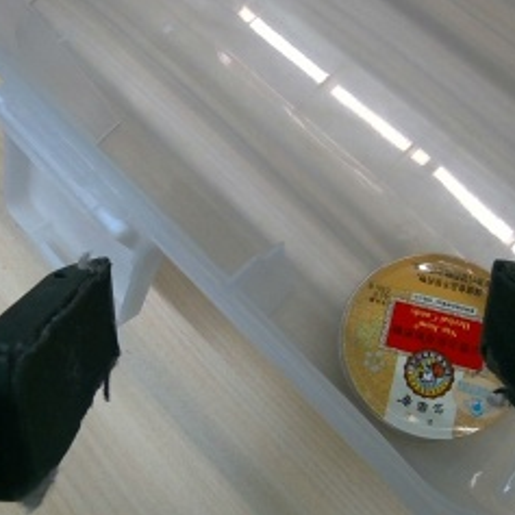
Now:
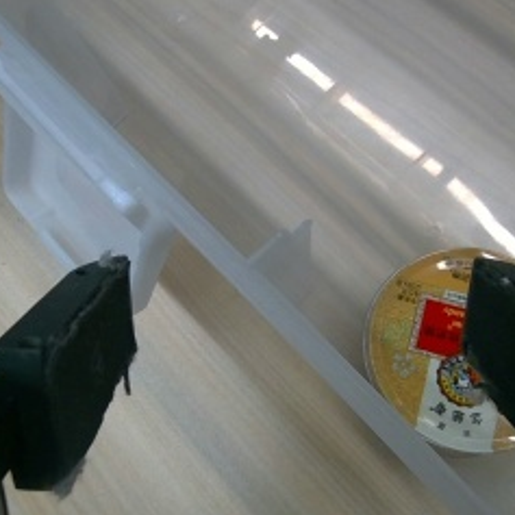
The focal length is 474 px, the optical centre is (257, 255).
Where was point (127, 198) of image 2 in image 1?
[120, 225]
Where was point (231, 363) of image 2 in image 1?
[219, 359]
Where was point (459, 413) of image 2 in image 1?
[423, 405]
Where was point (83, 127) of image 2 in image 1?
[79, 159]
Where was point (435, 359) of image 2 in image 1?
[402, 356]
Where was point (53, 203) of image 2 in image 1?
[51, 218]
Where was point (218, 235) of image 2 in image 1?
[205, 240]
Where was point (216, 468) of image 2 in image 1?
[206, 454]
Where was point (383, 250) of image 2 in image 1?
[359, 253]
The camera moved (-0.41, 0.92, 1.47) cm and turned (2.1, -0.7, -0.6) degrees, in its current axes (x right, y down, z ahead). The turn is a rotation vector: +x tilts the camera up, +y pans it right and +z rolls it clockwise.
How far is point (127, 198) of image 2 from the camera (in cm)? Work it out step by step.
Same point in image 1: (120, 225)
Lens distortion: small
Without the rotation = (120, 225) rotated by (-2.1, 0.7, 0.6) degrees = (127, 241)
Disparity in y = 241 - 198 = 43 px
Pixels from centre = 241 - 255 = -14 px
Depth = (focal length × move down - pixels from centre × move ahead) / disparity = (474 × 0.92 - (-14) × 1.47) / 43 = (436.08 - (-20.58)) / 43 = 456.66 / 43 = 10.6 cm
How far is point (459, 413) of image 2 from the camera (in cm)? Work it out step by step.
Same point in image 1: (423, 405)
Lens distortion: small
Without the rotation = (423, 405) rotated by (-2.1, 0.7, 0.6) degrees = (430, 427)
Disparity in x = 430 - 459 = -29 px
Pixels from centre = 430 - 257 = 173 px
Depth = (focal length × move right - pixels from centre × move ahead) / disparity = (474 × (-0.41) - 173 × 1.47) / (-29) = (-194.34 - 254.31) / (-29) = -448.65 / (-29) = 15.5 cm
